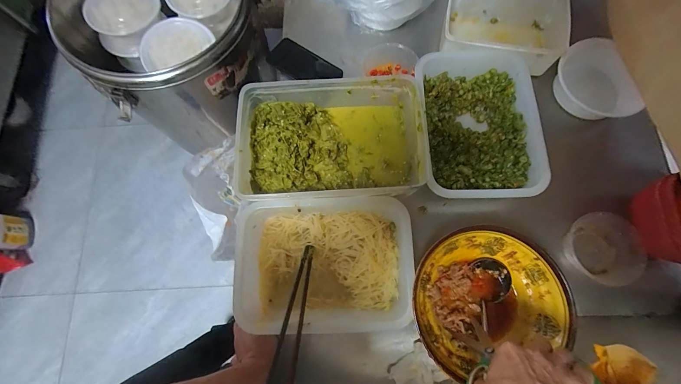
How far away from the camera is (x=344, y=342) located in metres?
0.879

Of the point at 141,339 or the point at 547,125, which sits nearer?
the point at 547,125

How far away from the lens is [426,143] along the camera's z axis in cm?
49.1

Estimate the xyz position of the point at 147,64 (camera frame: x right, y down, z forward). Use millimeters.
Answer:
(-507, -336, 757)

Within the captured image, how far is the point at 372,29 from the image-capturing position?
0.670m

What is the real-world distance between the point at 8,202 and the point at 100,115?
0.595 metres

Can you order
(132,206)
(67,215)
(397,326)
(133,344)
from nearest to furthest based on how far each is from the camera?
(397,326), (133,344), (132,206), (67,215)

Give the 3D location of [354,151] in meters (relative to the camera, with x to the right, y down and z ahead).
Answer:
(0.027, -0.080, 0.571)

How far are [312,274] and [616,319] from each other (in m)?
0.592

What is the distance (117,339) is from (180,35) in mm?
1280

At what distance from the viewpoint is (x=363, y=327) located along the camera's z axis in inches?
17.19

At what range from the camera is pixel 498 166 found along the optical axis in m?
0.526

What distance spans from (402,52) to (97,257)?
5.071 feet

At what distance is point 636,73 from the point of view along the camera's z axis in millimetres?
522

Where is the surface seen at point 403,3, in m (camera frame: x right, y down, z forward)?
(0.124, -0.373, 0.571)

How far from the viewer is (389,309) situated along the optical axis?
48.0 cm

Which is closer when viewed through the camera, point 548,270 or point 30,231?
point 548,270

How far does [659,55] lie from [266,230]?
29.42 inches

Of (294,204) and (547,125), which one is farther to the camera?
(547,125)

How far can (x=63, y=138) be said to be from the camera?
60.33 inches

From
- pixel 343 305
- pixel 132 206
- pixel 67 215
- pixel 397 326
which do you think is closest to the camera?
pixel 397 326

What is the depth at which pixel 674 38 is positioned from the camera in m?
0.479

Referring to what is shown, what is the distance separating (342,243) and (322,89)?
0.938 feet
